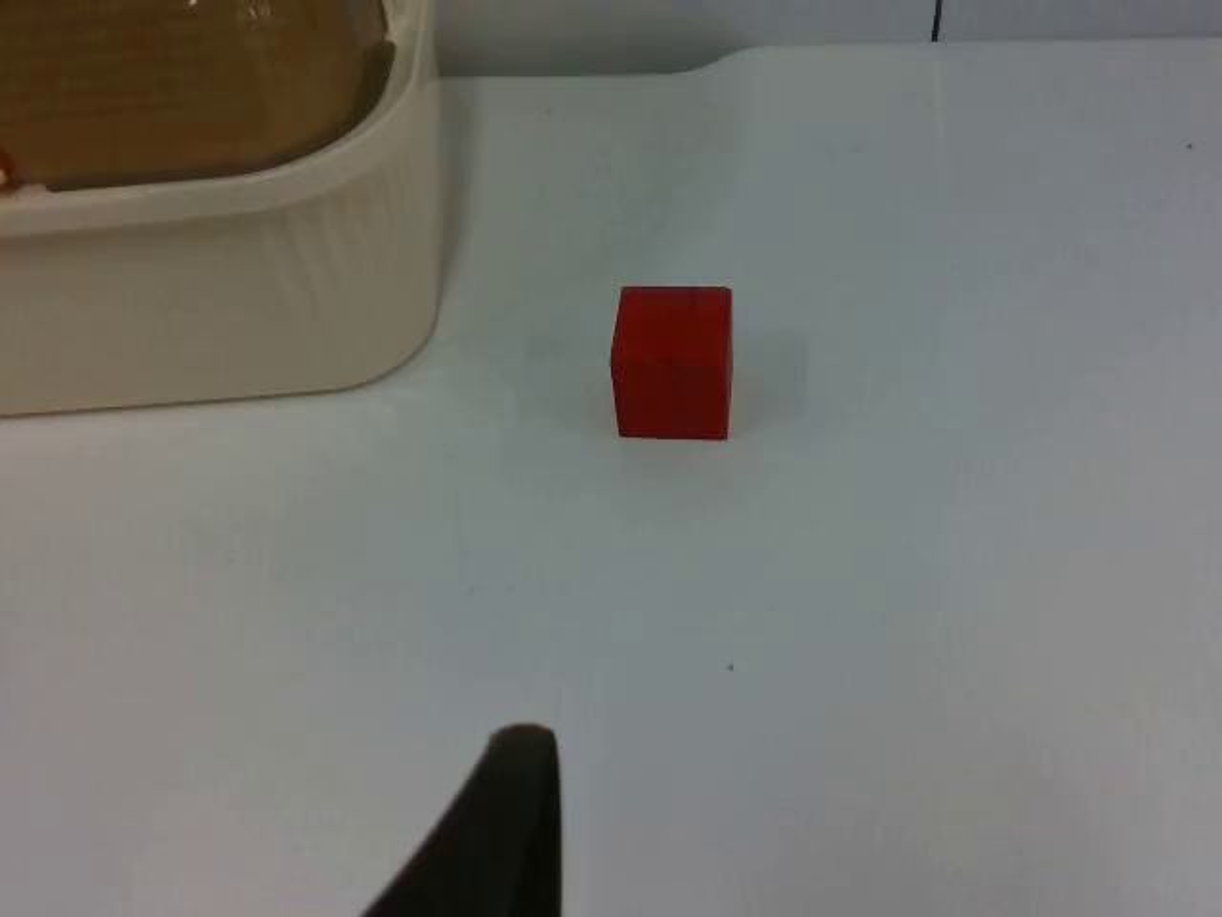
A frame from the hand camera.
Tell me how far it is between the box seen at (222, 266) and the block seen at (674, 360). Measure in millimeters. The block lies at a distance from the box of about 191 mm.
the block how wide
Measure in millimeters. Width-wise, the block comes in at 49 mm.
